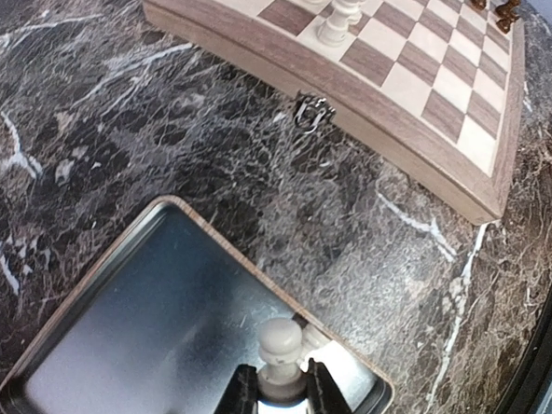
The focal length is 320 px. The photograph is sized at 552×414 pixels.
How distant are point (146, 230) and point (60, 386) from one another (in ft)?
0.351

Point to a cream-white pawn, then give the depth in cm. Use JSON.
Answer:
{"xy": [281, 340], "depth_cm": 7.7}

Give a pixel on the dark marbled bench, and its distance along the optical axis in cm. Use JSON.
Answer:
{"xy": [124, 121], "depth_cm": 17.7}

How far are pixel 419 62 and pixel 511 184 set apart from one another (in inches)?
4.96

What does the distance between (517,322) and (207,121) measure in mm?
265

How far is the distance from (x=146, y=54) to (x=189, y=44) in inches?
1.21

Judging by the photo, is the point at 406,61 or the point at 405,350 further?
the point at 406,61

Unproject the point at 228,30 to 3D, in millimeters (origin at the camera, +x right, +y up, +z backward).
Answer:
(-29, 109, -175)

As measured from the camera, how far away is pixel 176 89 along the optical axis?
0.187 m

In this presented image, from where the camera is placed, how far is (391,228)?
0.186 metres

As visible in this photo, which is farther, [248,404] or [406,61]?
[406,61]

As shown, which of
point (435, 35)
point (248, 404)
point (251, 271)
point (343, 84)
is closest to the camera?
point (248, 404)

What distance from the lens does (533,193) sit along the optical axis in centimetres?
21.7

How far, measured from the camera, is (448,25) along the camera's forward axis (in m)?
0.213

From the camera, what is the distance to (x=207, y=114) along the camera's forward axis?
0.186 metres

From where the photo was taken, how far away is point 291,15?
186mm

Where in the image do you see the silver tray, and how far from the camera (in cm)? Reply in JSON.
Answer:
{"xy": [124, 345], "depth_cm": 14.6}

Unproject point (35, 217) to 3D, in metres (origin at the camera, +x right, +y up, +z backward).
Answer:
(-0.143, -0.006, -0.154)

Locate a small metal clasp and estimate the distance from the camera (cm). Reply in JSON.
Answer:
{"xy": [310, 114], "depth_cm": 19.5}

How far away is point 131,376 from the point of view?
0.466 feet

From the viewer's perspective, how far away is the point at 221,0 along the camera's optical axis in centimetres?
18.1
